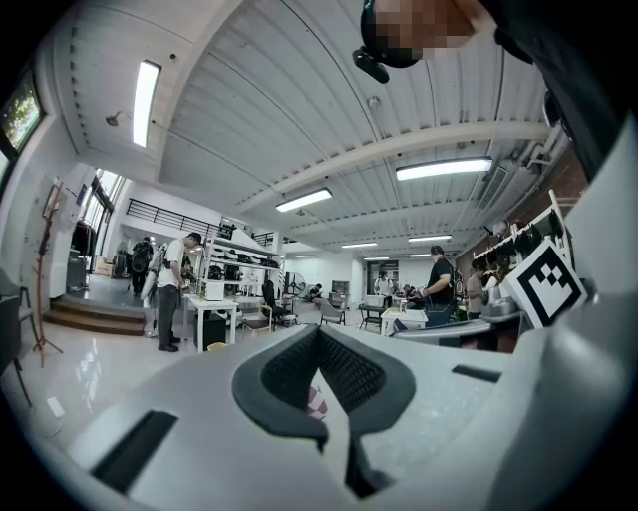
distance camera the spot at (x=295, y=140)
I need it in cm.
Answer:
167.1cm
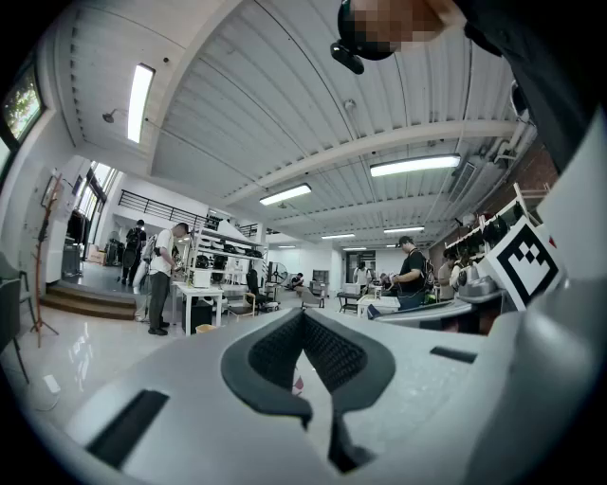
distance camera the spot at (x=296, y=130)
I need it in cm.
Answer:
160.0cm
